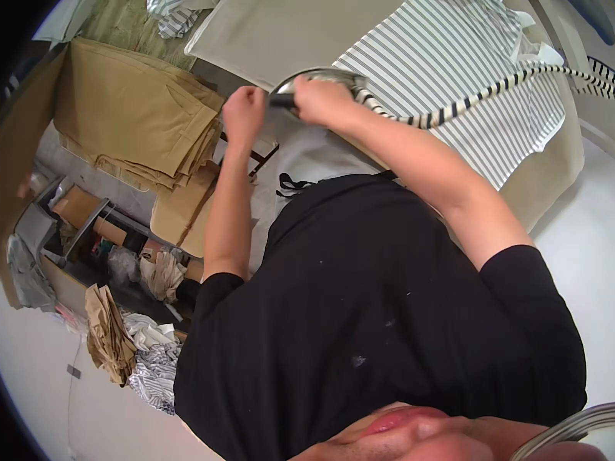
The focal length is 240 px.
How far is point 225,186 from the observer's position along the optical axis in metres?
0.412

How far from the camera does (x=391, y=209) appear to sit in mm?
314

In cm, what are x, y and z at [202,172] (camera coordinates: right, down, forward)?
(-33.5, -17.9, 68.1)

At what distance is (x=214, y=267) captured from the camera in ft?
1.310

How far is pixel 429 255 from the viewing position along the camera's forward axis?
0.800 ft

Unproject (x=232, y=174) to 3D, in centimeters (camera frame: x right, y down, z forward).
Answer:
(-13.7, -10.1, 41.0)

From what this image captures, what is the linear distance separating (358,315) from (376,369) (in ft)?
0.164

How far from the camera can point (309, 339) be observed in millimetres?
184

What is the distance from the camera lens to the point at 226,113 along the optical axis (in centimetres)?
40.5

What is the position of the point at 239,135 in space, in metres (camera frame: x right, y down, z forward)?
(-0.129, -0.172, 0.400)

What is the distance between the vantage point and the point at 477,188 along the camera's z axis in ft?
0.775

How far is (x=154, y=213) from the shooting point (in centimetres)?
77.5

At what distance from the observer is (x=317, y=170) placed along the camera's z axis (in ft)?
1.630
